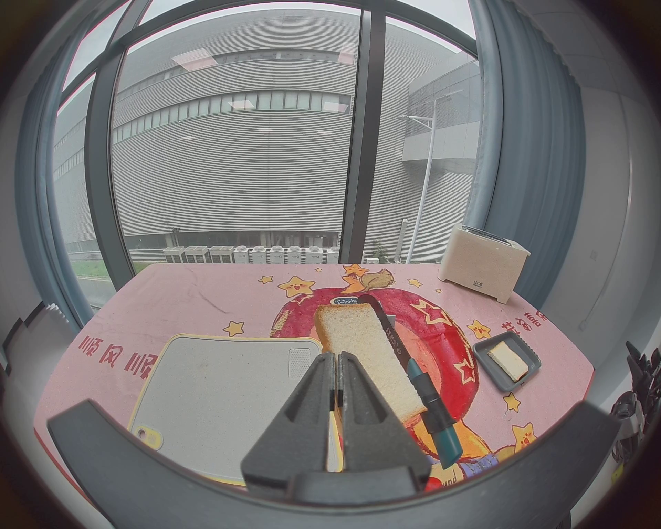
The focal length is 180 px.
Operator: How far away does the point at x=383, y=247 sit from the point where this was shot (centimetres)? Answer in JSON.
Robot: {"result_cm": 89.5}
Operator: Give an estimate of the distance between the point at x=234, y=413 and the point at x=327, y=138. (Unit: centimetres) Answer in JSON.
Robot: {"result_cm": 85.2}
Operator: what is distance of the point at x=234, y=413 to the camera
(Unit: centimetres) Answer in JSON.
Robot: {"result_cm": 16.4}
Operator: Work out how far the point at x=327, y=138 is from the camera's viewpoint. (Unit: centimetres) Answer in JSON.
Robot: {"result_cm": 64.7}
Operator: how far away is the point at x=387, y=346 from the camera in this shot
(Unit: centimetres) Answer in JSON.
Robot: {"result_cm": 10.2}
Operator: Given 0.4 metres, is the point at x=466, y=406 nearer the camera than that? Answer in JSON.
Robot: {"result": true}
